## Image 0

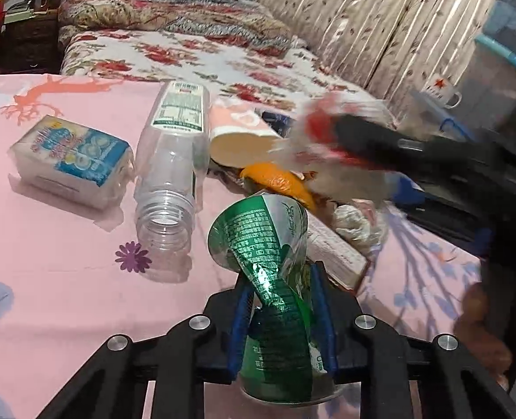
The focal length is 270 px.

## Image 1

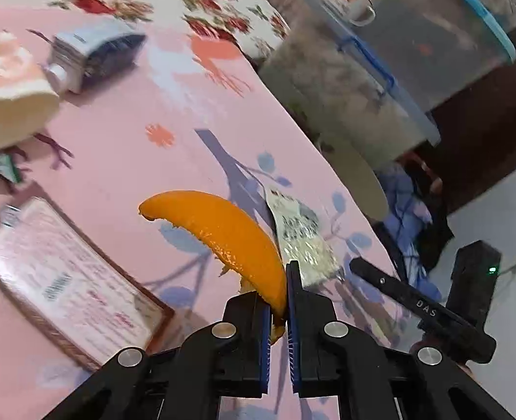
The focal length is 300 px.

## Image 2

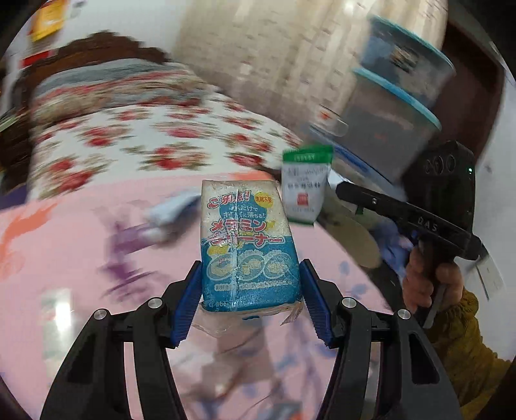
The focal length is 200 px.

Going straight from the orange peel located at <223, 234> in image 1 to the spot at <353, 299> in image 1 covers 28cm.
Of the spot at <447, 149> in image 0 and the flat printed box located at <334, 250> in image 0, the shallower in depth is the spot at <447, 149> in image 0.
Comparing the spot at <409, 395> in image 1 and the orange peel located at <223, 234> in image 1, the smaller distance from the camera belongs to the spot at <409, 395> in image 1.
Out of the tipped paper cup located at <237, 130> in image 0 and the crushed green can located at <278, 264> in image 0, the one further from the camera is the tipped paper cup.
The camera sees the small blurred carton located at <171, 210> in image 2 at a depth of 30cm.
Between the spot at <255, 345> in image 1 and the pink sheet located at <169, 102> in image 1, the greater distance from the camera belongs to the pink sheet located at <169, 102> in image 1.
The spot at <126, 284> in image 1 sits 16cm from the camera.
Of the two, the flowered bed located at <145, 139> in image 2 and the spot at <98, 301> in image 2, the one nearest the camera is the spot at <98, 301> in image 2.
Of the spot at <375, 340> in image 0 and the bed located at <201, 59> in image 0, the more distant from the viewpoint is the bed located at <201, 59> in image 0.
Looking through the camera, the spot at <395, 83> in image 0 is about 128cm away.
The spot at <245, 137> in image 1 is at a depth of 38cm.
